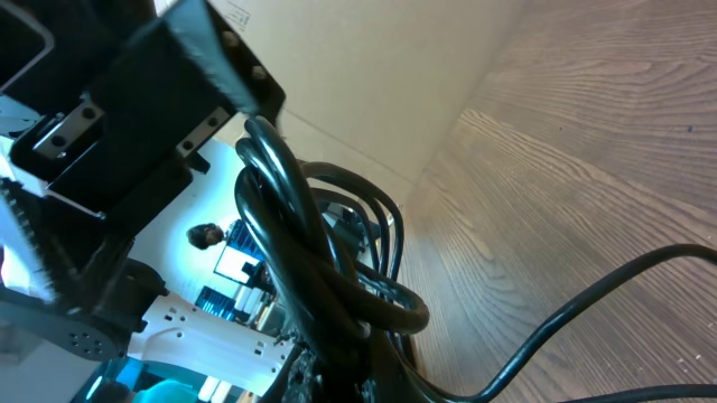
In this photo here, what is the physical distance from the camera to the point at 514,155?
56.7cm

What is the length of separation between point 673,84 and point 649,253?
0.18 meters

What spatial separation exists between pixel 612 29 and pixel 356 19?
1.666ft

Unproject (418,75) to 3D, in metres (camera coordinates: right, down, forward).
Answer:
(0.148, -0.293, 0.859)

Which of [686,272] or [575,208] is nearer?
[686,272]

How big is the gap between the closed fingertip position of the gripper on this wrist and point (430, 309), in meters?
0.53

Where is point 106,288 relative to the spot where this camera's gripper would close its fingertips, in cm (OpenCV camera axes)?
(-10.8, 0.4, 6.2)

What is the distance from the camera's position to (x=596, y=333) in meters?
0.31

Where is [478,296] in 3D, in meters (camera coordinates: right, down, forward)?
(0.165, 0.130, 0.487)

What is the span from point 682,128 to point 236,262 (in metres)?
2.92

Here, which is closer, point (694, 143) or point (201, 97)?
point (201, 97)

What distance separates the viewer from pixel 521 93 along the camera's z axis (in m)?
0.64

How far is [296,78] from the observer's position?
857 millimetres

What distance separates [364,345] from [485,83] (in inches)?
33.74

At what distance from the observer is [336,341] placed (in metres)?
0.08

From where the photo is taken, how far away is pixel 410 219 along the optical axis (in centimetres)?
86.4

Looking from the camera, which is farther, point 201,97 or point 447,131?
point 447,131

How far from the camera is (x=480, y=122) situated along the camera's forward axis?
29.52 inches

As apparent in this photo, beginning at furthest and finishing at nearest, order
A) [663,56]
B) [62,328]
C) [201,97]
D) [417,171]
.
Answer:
[417,171], [663,56], [62,328], [201,97]

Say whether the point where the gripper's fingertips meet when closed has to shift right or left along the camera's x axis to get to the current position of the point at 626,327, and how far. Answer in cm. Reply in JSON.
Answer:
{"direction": "right", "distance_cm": 21.9}

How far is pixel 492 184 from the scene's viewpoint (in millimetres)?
590

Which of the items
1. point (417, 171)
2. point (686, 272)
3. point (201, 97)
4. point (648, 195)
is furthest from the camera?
point (417, 171)

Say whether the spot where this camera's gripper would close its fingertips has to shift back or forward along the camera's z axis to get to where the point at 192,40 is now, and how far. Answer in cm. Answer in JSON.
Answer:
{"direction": "forward", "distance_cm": 7.0}

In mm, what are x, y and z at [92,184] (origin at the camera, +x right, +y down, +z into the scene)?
(-138, -8, 189)

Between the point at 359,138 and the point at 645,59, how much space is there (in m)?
0.59

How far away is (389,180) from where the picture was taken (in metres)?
0.95

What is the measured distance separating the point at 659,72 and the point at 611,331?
0.916 feet
